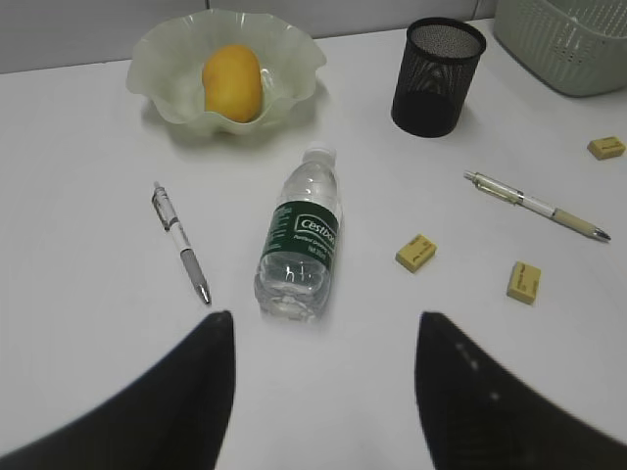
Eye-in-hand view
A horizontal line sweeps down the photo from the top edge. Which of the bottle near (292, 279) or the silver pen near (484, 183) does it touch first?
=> the silver pen
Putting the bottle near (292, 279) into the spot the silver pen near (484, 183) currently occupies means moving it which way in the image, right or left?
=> right
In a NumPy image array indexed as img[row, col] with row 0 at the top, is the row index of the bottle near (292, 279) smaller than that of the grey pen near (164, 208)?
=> no
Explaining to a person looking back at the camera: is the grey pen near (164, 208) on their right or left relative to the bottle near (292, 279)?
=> right
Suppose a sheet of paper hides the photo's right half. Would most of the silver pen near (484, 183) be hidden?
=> yes
